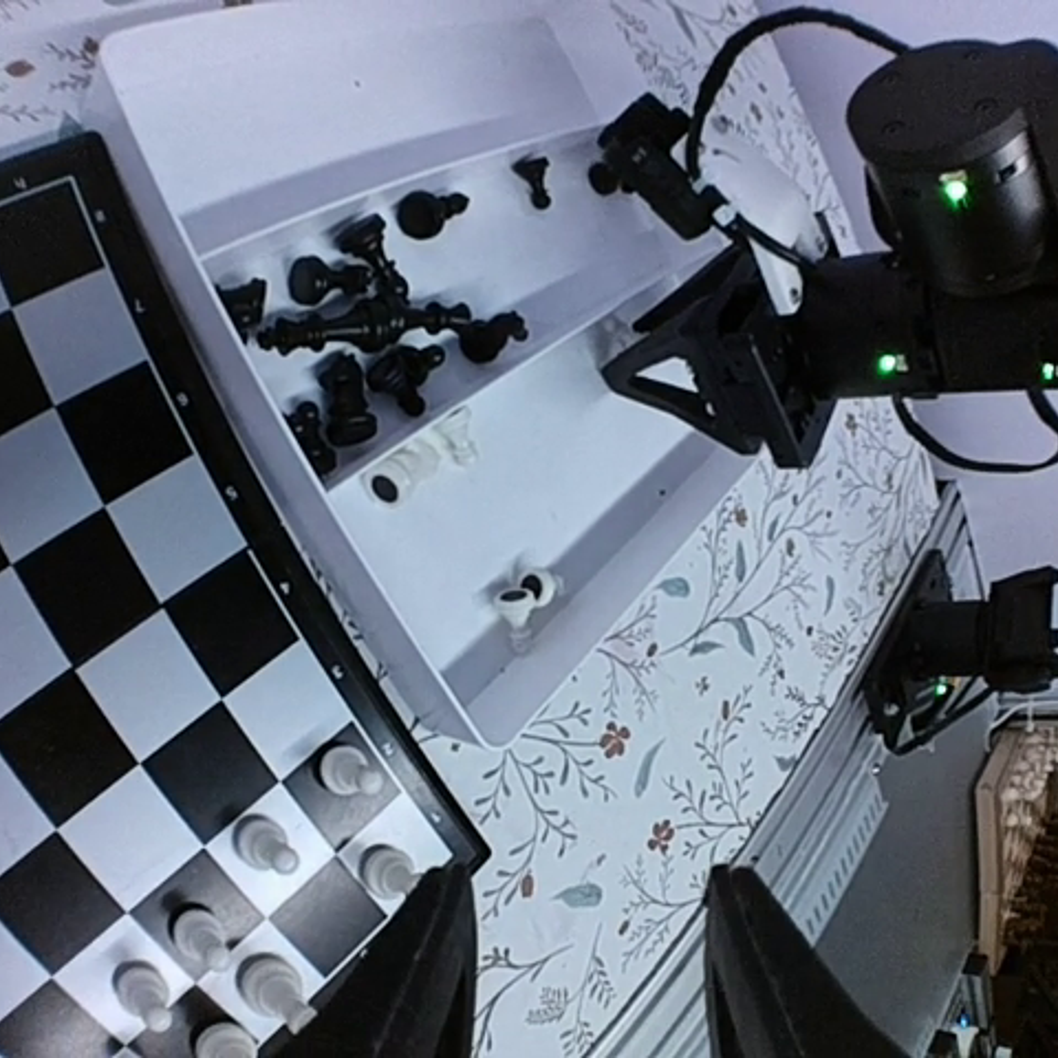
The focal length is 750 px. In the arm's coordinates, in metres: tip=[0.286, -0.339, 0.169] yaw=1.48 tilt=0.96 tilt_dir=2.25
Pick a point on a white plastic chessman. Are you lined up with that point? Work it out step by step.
White plastic chessman: pixel (270, 981)
Spot straight below the gripper: (232, 755)
Gap right in the picture ≈ 0.004 m
Gap up in the picture ≈ -0.071 m
Picture right, in the arm's axes = (cos(yaw), sin(yaw)) = (cos(1.48), sin(1.48)) = (0.091, 0.996)
Picture up, in the arm's axes = (-sin(yaw), cos(yaw)) = (-0.996, 0.091)
Move = gap right · picture right + gap up · picture up = 0.004 · (0.091, 0.996) + (-0.071) · (-0.996, 0.091) = (0.071, -0.002) m
Goal = tip + move = (0.286, -0.339) + (0.071, -0.002) = (0.357, -0.341) m
Distance to move = √(0.071² + (-0.002)²) = 0.071 m
Lined up (within 0.02 m)? 0.071 ≥ 0.02, so no
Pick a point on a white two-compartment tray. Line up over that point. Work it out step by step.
White two-compartment tray: pixel (258, 126)
Spot straight below the gripper: (232, 755)
Gap right in the picture ≈ -0.011 m, ignoring height (the point only appears right of the landing spot because of the viewpoint)
Gap up in the picture ≈ 0.214 m
Picture right, in the arm's axes = (cos(yaw), sin(yaw)) = (cos(1.48), sin(1.48)) = (0.091, 0.996)
Picture up, in the arm's axes = (-sin(yaw), cos(yaw)) = (-0.996, 0.091)
Move = gap right · picture right + gap up · picture up = -0.011 · (0.091, 0.996) + 0.214 · (-0.996, 0.091) = (-0.214, 0.009) m
Goal = tip + move = (0.286, -0.339) + (-0.214, 0.009) = (0.072, -0.330) m
Distance to move = √((-0.214)² + 0.009²) = 0.214 m
Lined up to begin with (within 0.02 m)? 0.214 ≥ 0.02, so no
